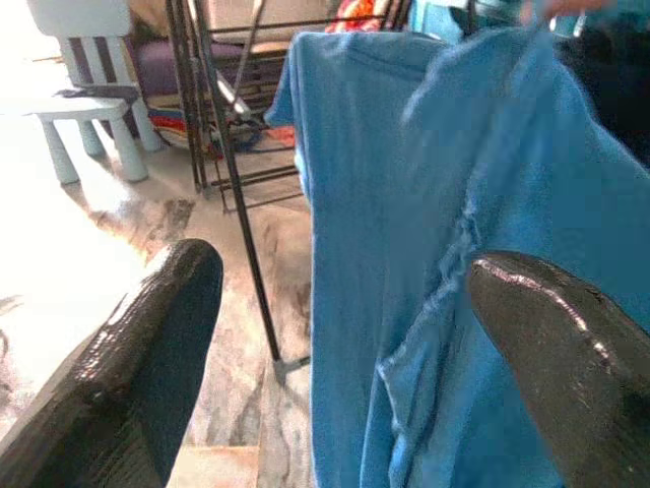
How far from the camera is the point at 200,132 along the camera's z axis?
1147mm

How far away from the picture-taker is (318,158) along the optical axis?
0.38 metres

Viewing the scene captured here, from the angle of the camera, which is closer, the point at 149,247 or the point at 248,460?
the point at 248,460

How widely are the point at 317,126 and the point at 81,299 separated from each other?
990 mm

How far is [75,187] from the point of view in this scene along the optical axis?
1479 mm

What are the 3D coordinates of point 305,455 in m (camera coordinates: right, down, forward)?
(-0.048, 0.416, 0.805)

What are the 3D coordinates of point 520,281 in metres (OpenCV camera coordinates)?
(0.038, 0.008, 0.083)

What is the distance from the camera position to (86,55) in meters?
1.46

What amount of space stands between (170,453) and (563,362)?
70 mm

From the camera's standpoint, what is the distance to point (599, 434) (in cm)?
6.1

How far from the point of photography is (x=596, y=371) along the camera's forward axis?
0.06 m

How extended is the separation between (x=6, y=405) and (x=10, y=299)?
333mm

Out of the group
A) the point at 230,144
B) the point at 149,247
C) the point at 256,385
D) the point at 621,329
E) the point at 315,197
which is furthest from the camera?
the point at 149,247

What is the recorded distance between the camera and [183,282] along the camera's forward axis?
7.7 centimetres

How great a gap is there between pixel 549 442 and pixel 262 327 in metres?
0.99

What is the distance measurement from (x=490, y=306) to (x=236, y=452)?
84.0 cm

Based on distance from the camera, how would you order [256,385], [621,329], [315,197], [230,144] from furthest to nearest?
[256,385]
[230,144]
[315,197]
[621,329]

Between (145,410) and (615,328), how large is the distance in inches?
2.85

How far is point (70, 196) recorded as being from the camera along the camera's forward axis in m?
1.44

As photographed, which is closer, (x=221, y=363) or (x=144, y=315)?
(x=144, y=315)

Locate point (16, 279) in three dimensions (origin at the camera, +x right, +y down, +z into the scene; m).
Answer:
(-0.863, 0.098, 1.129)

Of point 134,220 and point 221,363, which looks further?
point 134,220

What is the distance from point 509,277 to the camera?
0.09m
